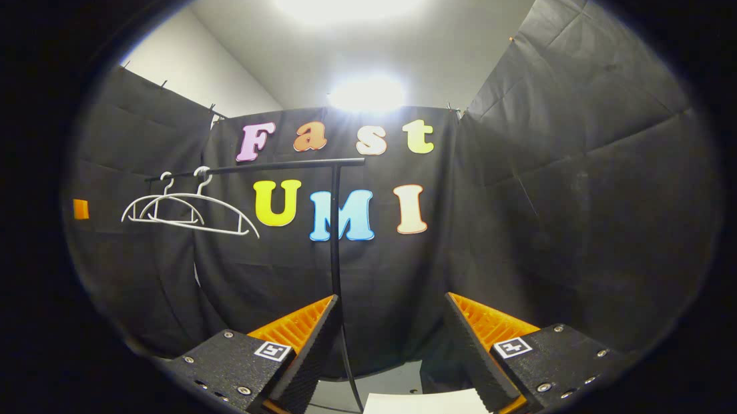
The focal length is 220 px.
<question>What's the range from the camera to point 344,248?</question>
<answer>Around 110.4 cm.</answer>
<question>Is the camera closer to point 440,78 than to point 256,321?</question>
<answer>no</answer>
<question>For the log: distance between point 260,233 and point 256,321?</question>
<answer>Estimated: 61.0 cm.</answer>
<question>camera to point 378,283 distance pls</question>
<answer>The depth is 105.2 cm.</answer>
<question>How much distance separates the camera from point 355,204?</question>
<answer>Its depth is about 116.6 cm.</answer>
